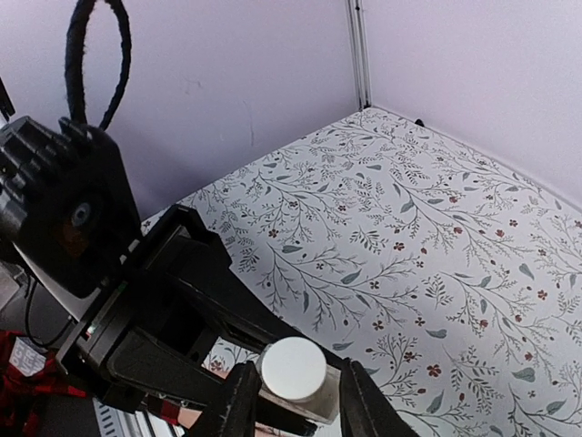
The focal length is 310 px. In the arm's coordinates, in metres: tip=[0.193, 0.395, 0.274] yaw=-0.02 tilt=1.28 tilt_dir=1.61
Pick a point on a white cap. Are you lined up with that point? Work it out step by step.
White cap: pixel (294, 366)
Where the gripper would land if it went straight down: (296, 375)
Offset right in the picture ~ 0.005 m
Offset up in the picture ~ -0.007 m (as if seen from straight overhead; perspective puts the point's pixel above the landing spot)
Picture right, in the arm's axes = (cos(yaw), sin(yaw)) = (cos(-0.02), sin(-0.02)) = (1.000, -0.020)
Picture up, in the arm's axes = (-sin(yaw), cos(yaw)) = (0.020, 1.000)
Move = offset right * picture right + offset up * picture up = 0.005 * (1.000, -0.020) + (-0.007) * (0.020, 1.000) = (0.005, -0.007) m
Goal = tip + move = (0.193, 0.395) + (0.005, -0.007) = (0.198, 0.388) m
Distance to move = sqrt(0.005**2 + (-0.007)**2) = 0.009 m
Lined up (within 0.02 m)? 0.009 < 0.02, so yes
